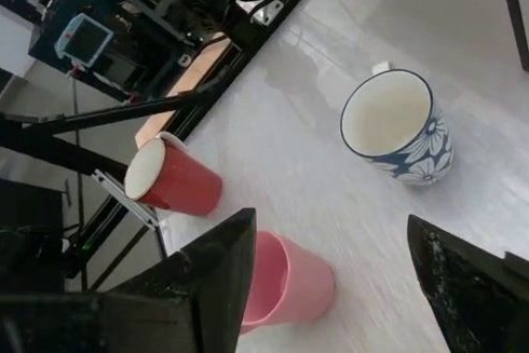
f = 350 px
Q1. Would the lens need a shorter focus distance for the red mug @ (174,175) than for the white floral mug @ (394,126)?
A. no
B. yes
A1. A.

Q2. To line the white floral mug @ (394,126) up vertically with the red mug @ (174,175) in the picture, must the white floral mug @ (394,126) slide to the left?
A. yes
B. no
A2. A.

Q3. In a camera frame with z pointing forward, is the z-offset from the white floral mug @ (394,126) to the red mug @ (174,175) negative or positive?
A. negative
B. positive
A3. B.

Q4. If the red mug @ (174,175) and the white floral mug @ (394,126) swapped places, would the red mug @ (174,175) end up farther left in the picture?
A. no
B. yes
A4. A.

